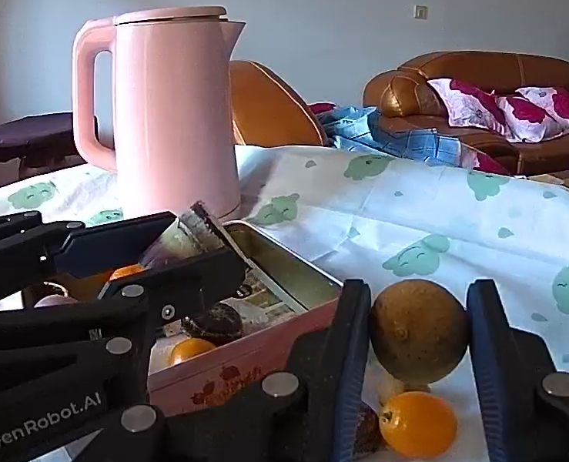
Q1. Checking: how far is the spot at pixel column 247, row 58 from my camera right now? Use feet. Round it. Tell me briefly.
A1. The spot at pixel column 247, row 58 sits about 8 ft away.

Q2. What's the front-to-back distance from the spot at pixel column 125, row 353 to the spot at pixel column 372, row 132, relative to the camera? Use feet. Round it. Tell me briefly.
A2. The gap is 5 ft.

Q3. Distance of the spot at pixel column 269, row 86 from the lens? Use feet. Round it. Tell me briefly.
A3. Close to 5 ft.

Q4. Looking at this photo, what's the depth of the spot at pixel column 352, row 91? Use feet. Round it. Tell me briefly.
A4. It's roughly 9 ft from the lens.

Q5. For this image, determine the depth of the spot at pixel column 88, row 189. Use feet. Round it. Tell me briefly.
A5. It's about 2 ft away.

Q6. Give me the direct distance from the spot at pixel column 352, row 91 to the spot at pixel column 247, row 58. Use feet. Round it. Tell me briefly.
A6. roughly 2 ft

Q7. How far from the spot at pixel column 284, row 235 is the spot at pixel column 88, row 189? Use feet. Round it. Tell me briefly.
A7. Just about 1 ft.

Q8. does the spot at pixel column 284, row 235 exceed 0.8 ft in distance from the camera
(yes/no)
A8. yes

